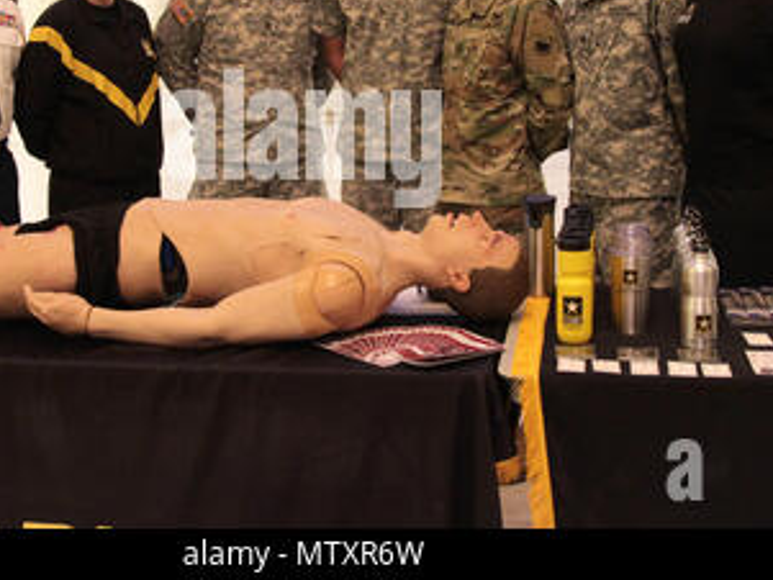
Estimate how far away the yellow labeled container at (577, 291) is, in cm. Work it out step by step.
Edges: (575, 237), (575, 345)
Real size ≈ 24.5 cm
Apparent size = 345 - 237 = 108 px
Focal length ≈ 1230 px
Distance = focal length * real size / apparent size = 1230 * 24.5 / 108 = 279.0 cm
